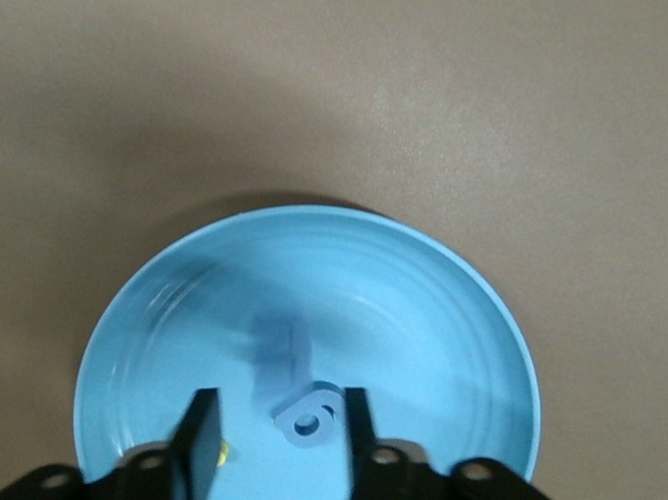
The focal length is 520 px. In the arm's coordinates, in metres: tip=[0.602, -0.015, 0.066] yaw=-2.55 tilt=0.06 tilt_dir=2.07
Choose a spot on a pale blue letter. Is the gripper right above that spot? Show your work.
Pale blue letter: at (306, 414)
Going straight down, the gripper lands at: (289, 335)
Error right in the picture ≈ 0.006 m
Error up in the picture ≈ -0.039 m
Picture right, in the arm's axes = (cos(yaw), sin(yaw)) = (cos(-2.55), sin(-2.55)) = (-0.830, -0.558)
Picture up, in the arm's axes = (-sin(yaw), cos(yaw)) = (0.558, -0.830)
Move = error right · picture right + error up · picture up = 0.006 · (-0.830, -0.558) + (-0.039) · (0.558, -0.830) = (-0.027, 0.029) m
Target = tip + move = (0.602, -0.015) + (-0.027, 0.029) = (0.575, 0.014) m
Distance to move = √((-0.027)² + 0.029²) = 0.040 m
Lined up (within 0.02 m)? 0.040 ≥ 0.02, so no
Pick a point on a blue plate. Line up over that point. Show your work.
Blue plate: at (418, 291)
Going straight down, the gripper lands at: (289, 335)
Error right in the picture ≈ 0.056 m
Error up in the picture ≈ 0.020 m
Picture right, in the arm's axes = (cos(yaw), sin(yaw)) = (cos(-2.55), sin(-2.55)) = (-0.830, -0.558)
Picture up, in the arm's axes = (-sin(yaw), cos(yaw)) = (0.558, -0.830)
Move = error right · picture right + error up · picture up = 0.056 · (-0.830, -0.558) + 0.020 · (0.558, -0.830) = (-0.035, -0.048) m
Target = tip + move = (0.602, -0.015) + (-0.035, -0.048) = (0.567, -0.063) m
Distance to move = √((-0.035)² + (-0.048)²) = 0.059 m
Lined up before moving (within 0.02 m)? 0.059 ≥ 0.02, so no
